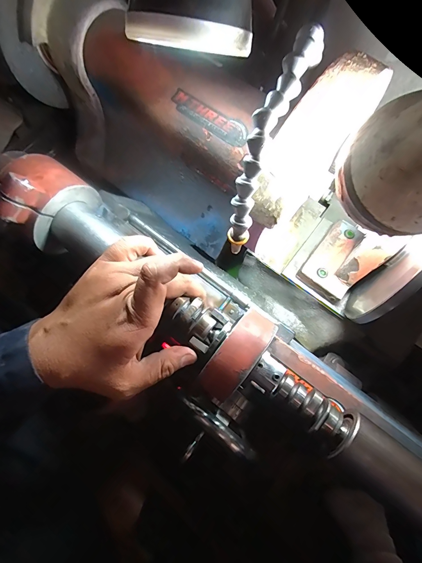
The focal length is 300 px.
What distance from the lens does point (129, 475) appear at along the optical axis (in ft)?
2.48

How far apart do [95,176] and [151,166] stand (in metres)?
0.13

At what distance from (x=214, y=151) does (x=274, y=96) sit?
0.14 metres

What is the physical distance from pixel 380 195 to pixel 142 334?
184 mm

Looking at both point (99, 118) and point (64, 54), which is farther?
point (99, 118)

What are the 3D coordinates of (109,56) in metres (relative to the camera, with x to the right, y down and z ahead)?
(-0.115, -0.255, 0.344)

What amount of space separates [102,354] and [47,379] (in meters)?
0.05

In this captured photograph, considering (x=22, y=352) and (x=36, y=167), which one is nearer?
(x=22, y=352)

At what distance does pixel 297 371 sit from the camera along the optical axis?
305 mm

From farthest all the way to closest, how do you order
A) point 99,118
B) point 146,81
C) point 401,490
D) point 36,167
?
point 99,118, point 146,81, point 36,167, point 401,490

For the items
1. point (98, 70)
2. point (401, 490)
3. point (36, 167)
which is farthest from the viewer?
point (98, 70)

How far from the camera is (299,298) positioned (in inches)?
15.99

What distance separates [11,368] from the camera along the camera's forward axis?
234 mm

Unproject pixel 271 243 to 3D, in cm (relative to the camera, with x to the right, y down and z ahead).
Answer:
(8.3, -5.2, 41.5)

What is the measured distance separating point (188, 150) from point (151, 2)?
188 millimetres

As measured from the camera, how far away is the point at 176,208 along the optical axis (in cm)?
45.5

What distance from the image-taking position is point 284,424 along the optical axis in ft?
2.51

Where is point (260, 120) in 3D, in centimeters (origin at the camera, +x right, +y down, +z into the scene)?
(3.1, -10.0, 18.9)

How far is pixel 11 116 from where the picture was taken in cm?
48.4

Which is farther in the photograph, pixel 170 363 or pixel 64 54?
pixel 64 54

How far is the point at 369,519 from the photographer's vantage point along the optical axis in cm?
57.5

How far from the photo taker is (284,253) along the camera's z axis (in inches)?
16.21

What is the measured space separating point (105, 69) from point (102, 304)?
0.29 meters
